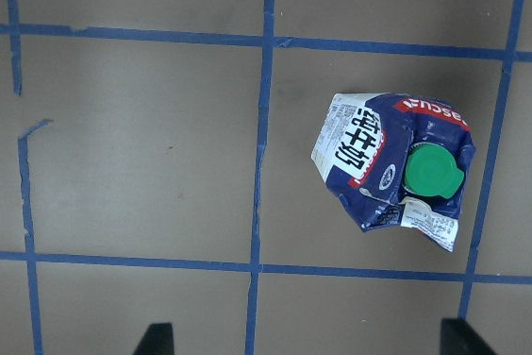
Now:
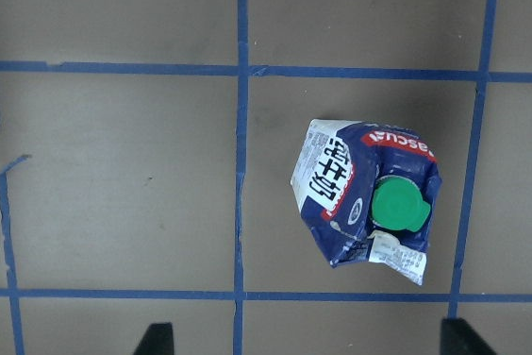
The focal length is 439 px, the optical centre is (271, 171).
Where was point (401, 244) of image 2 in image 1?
[432, 210]
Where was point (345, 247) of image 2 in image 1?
[378, 211]
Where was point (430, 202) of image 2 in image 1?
[464, 170]
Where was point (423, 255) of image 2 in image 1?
[456, 222]
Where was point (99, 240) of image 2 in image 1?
[118, 208]
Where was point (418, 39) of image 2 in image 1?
[446, 14]
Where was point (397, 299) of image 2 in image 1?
[412, 277]
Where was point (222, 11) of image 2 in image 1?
out of view
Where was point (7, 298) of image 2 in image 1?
[24, 262]
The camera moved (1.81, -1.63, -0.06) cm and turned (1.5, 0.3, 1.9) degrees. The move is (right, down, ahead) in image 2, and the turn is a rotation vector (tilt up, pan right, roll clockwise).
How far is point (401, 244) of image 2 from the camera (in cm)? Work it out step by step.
In image 1: (432, 210)
Lens distortion: small
Without the rotation = (432, 210) rotated by (-1.5, -0.3, -1.9) degrees = (431, 216)
Disparity in x = 431 - 401 = 30 px
Pixels from centre = 431 - 271 = 160 px
Depth = (focal length * move right - pixels from centre * move ahead) / disparity = (439 * 1.81 - 160 * (-0.06)) / 30 = (794.59 - (-9.6)) / 30 = 804.19 / 30 = 26.8 cm
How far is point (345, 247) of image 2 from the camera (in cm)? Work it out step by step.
In image 1: (378, 211)
Lens distortion: small
Without the rotation = (378, 211) rotated by (-1.5, -0.3, -1.9) degrees = (377, 219)
Disparity in x = 377 - 345 = 32 px
Pixels from centre = 377 - 271 = 106 px
Depth = (focal length * move right - pixels from centre * move ahead) / disparity = (439 * 1.81 - 106 * (-0.06)) / 32 = (794.59 - (-6.36)) / 32 = 800.95 / 32 = 25.0 cm
